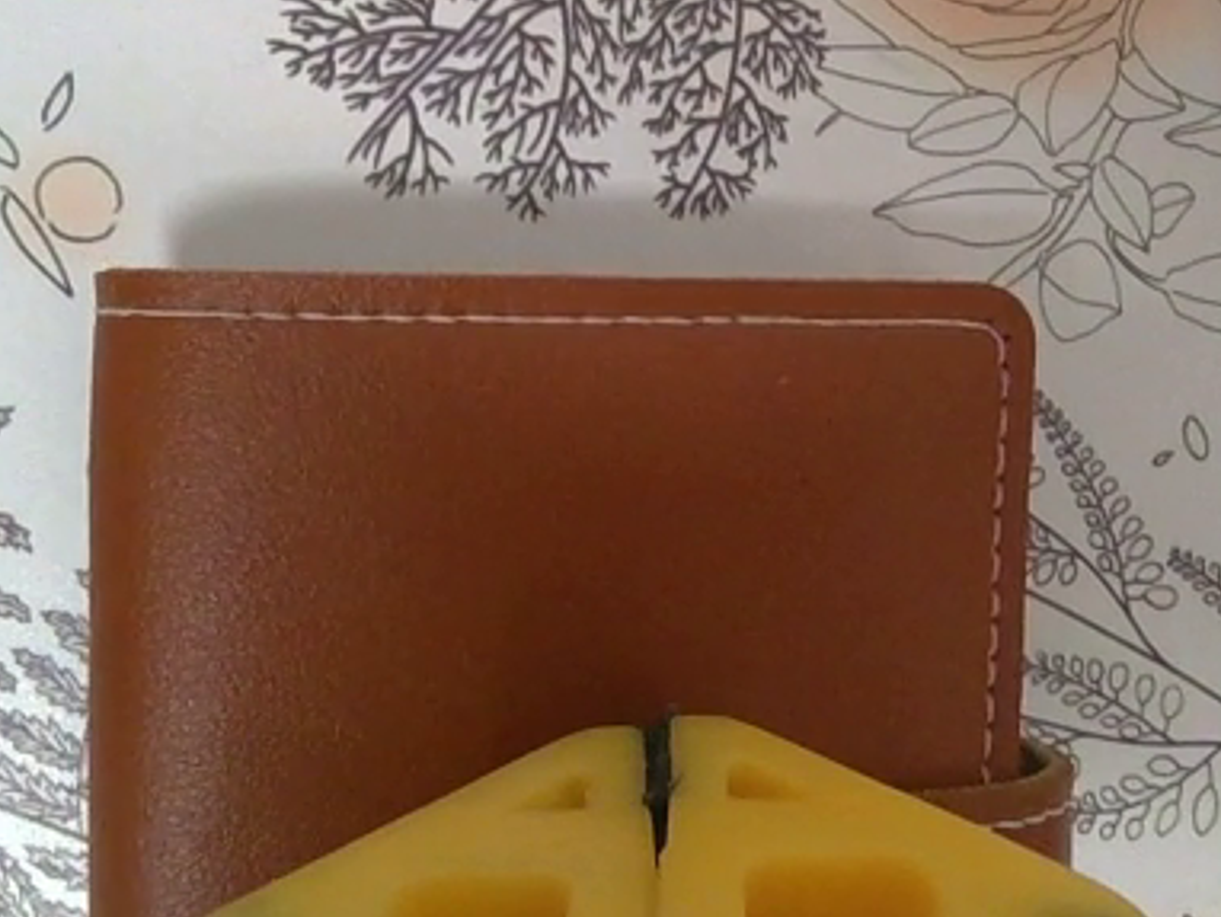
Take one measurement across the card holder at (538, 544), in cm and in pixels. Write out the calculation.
True size ≈ 7.4 cm
Opposite edges: (91, 648), (1021, 648)
Size in pixels = 1021 − 91 = 930 px
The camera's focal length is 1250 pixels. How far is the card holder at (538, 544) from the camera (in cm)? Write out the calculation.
Distance = focal length × true size / size in pixels = 1250 × 7.4 / 930 = 9.9 cm
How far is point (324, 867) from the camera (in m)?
0.071
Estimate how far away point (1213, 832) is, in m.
0.123
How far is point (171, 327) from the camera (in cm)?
9.3
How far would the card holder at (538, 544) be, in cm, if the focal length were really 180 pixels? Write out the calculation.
Distance = focal length × true size / size in pixels = 180 × 7.4 / 930 = 1.4 cm
